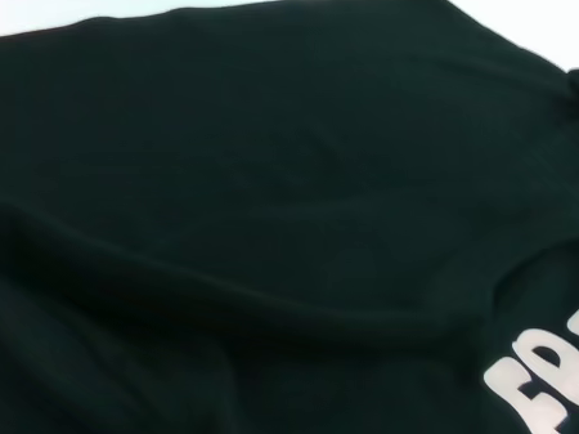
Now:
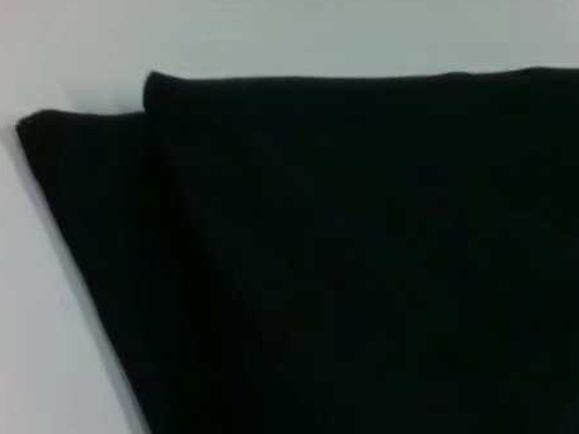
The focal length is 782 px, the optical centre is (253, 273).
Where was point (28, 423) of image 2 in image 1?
out of view
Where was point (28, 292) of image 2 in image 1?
out of view
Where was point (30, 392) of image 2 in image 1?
out of view
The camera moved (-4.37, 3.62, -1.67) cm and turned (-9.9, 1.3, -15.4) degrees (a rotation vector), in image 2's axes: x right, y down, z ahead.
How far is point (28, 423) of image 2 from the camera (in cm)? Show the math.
Same point in image 1: out of view, so can't triangulate
Depth by eye ~ 20.8 cm
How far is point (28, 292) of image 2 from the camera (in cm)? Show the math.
Same point in image 1: out of view, so can't triangulate
Depth by eye ~ 22.9 cm
